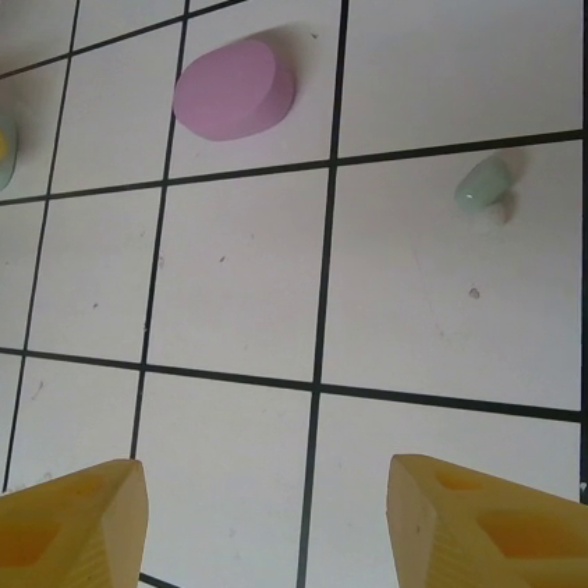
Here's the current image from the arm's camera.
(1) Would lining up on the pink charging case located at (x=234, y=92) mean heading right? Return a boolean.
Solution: False
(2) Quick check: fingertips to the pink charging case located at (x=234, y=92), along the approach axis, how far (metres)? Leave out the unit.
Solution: 0.199
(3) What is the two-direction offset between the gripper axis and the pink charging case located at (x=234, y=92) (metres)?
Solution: left 0.012 and up 0.038
